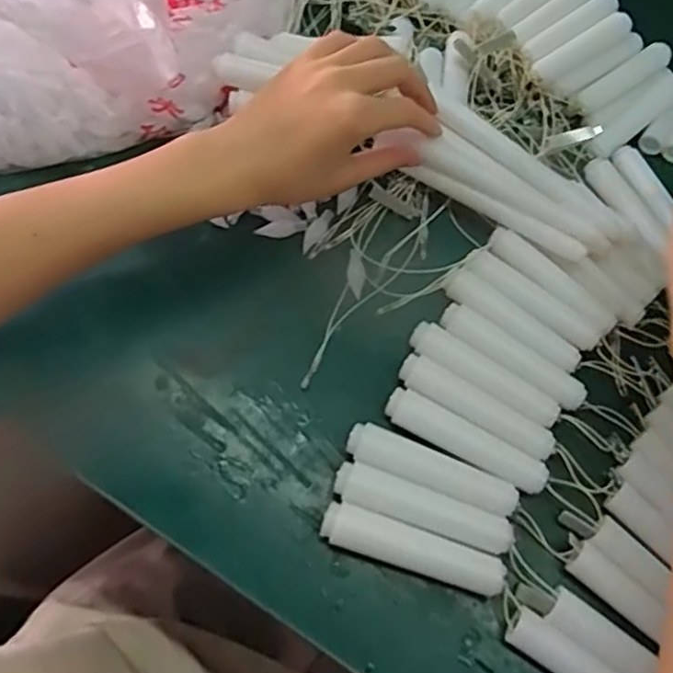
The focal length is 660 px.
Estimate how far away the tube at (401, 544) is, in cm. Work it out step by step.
Opposite edges: (323, 519), (505, 580)
True span ≈ 9.2 cm
Span in the image = √((505 − 323)² + (580 − 519)²) = 192 px
Distance from the camera = focal length × true span / span in the image = 660 × 9.2 / 192 = 31.6 cm
